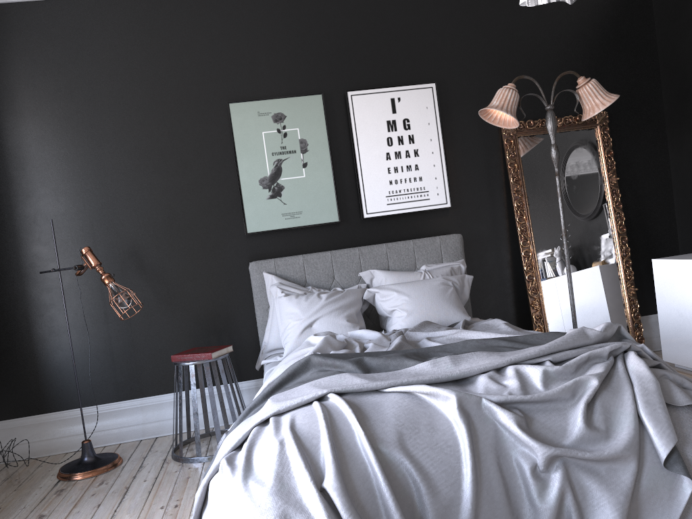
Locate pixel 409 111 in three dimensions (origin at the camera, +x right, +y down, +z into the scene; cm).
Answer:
(54, -134, 503)

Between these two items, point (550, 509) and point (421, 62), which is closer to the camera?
point (550, 509)

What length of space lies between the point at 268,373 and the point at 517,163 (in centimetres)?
283

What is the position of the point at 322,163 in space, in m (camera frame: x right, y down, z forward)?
(-0.19, -0.89, 4.94)

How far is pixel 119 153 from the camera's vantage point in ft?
15.6

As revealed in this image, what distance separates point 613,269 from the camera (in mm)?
5233

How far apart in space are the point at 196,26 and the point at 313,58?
3.17ft

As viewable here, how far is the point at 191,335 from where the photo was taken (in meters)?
4.88

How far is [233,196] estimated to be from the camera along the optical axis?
489 cm

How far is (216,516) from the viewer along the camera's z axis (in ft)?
7.89

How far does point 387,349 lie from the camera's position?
3.44 meters

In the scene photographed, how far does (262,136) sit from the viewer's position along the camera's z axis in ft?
16.0

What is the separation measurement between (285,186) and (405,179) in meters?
1.01

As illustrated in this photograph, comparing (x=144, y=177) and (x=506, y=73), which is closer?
(x=144, y=177)

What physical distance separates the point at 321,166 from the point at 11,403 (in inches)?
121

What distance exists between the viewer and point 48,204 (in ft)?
15.4

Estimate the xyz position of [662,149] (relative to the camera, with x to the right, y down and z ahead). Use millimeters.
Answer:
(2866, -1109, 5424)

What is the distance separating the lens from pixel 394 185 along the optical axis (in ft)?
16.5

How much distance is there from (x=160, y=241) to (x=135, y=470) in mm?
1756

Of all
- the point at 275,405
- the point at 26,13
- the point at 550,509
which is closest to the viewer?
the point at 550,509

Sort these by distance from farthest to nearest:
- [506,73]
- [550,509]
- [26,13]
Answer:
1. [506,73]
2. [26,13]
3. [550,509]

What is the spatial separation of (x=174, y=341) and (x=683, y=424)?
368 centimetres
